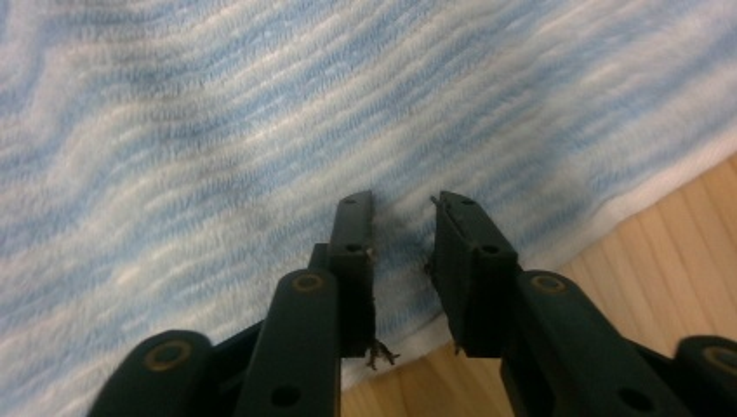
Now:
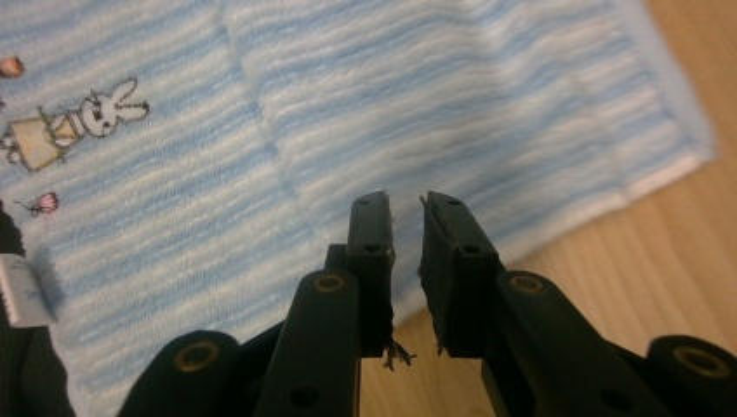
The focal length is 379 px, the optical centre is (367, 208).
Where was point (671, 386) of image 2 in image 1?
on the gripper
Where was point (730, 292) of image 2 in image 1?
out of view
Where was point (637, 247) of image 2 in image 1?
out of view
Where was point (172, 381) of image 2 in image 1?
on the gripper
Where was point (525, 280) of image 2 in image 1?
on the gripper
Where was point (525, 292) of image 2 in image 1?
on the gripper
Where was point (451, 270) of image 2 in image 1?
on the gripper
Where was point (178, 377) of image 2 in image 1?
on the gripper
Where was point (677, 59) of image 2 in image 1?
out of view
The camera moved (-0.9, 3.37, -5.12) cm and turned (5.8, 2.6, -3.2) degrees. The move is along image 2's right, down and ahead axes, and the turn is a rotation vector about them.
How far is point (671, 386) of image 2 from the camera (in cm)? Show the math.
Same point in image 1: it moves with the camera, so can't triangulate
Estimated depth ≈ 5.4 cm
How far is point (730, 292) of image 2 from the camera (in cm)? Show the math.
Same point in image 1: out of view, so can't triangulate
Estimated depth ≈ 16.3 cm
